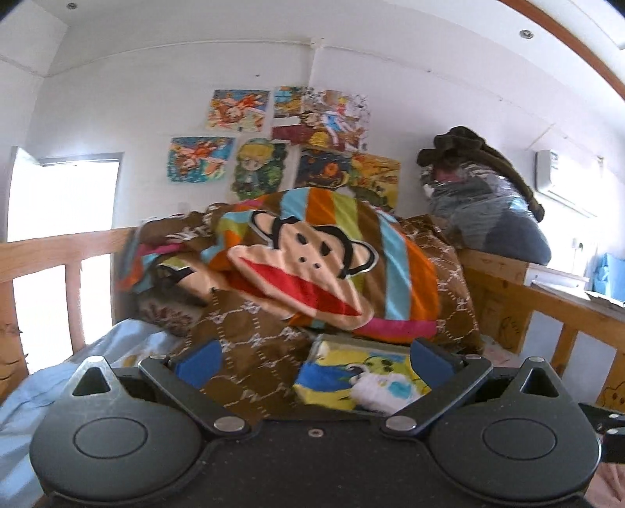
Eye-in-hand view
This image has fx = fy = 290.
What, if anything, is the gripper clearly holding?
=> The gripper does not appear to be holding anything.
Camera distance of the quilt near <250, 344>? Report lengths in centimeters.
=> 56
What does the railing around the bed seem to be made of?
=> Light-coloured wood
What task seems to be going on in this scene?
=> Bedding and other items on a bed seem to be getting handled or tidied.
